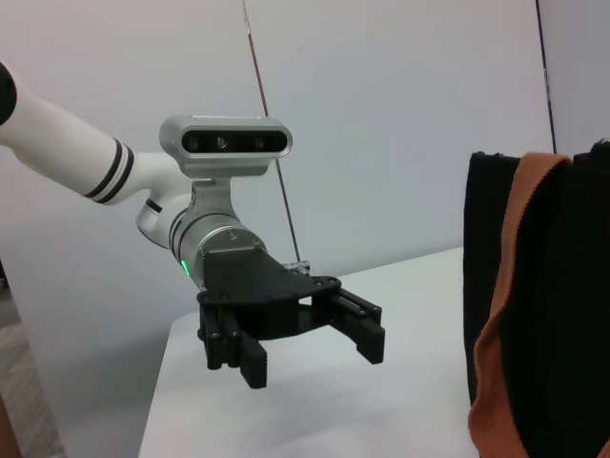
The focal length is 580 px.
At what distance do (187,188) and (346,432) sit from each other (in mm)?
275

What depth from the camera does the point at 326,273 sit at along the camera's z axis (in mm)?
852

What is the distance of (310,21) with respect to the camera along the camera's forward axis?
77.8cm

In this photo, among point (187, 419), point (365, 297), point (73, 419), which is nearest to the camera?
point (187, 419)

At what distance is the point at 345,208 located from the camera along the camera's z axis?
83.6cm

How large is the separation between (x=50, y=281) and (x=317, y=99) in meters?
0.44

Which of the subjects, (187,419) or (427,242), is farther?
(427,242)

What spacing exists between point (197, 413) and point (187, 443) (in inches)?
1.75

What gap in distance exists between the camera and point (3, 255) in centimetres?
77.6

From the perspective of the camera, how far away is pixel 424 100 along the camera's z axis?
32.24 inches

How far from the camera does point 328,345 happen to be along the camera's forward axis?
1.958ft

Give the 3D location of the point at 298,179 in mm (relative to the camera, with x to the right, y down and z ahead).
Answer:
(-18, -72, 819)

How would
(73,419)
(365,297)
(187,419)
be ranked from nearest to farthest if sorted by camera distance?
1. (187,419)
2. (365,297)
3. (73,419)

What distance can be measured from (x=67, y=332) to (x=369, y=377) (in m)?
0.49

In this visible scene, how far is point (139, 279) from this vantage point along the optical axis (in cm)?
80.9

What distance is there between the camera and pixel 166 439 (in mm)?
481

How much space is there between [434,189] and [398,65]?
0.602 feet

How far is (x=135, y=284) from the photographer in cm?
80.9

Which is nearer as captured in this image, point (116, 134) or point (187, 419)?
point (187, 419)

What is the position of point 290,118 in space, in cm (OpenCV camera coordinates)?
(-3.0, -15.5, 80.1)

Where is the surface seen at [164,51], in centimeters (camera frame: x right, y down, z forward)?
(-19.2, -23.4, 75.8)

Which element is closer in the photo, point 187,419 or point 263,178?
point 187,419

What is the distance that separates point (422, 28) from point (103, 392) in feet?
2.23
